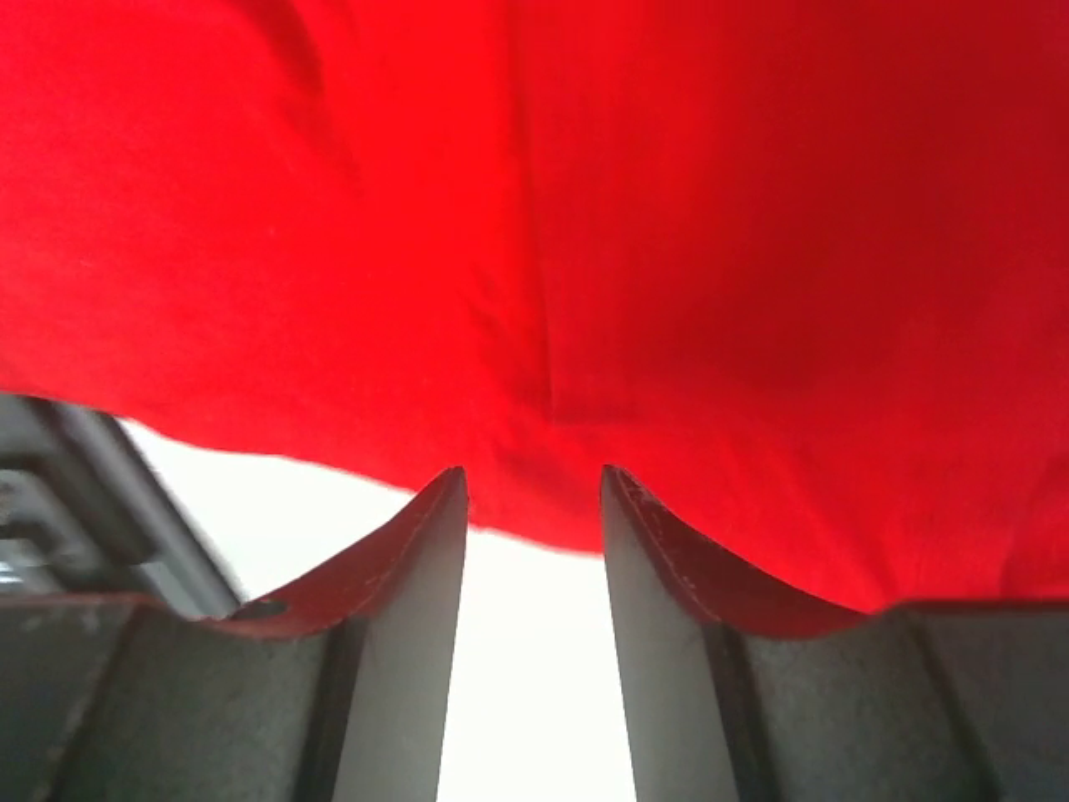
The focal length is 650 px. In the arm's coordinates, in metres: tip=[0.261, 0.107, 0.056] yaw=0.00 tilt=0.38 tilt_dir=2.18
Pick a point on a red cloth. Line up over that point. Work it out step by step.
Red cloth: pixel (729, 249)
Spot straight below the gripper: (576, 378)
Gap right in the picture ≈ 0.037 m
Gap up in the picture ≈ 0.044 m
Picture right, in the arm's axes = (cos(yaw), sin(yaw)) = (cos(0.00), sin(0.00)) = (1.000, 0.000)
Picture up, in the arm's axes = (-sin(yaw), cos(yaw)) = (0.000, 1.000)
Move = gap right · picture right + gap up · picture up = 0.037 · (1.000, 0.000) + 0.044 · (0.000, 1.000) = (0.037, 0.044) m
New position = tip + move = (0.261, 0.107) + (0.037, 0.044) = (0.298, 0.151) m
Distance to move = √(0.037² + 0.044²) = 0.057 m
Lined up already (within 0.02 m)? 0.057 ≥ 0.02, so no
